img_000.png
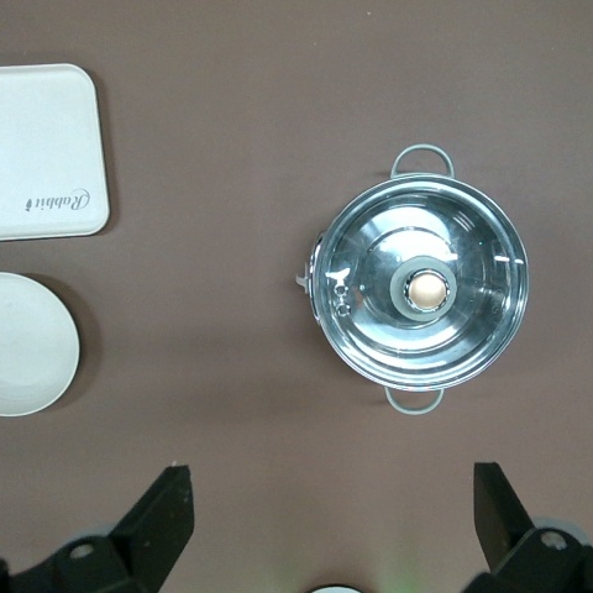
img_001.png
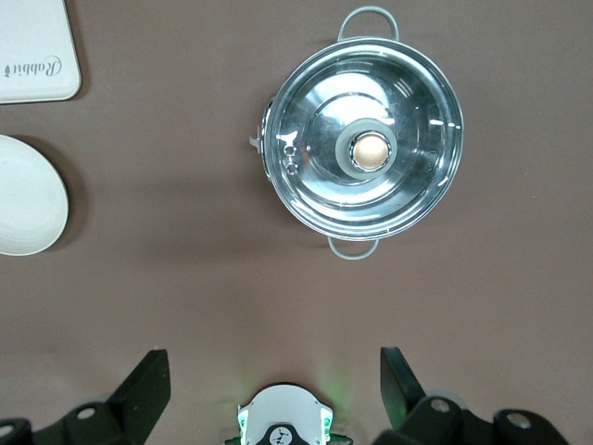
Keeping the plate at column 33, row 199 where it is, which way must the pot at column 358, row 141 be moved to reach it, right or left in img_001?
left
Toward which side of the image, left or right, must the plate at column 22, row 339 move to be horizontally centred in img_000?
right
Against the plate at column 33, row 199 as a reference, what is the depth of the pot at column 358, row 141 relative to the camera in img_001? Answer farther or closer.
closer
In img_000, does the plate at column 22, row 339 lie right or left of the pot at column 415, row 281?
left
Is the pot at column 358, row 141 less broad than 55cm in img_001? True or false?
true
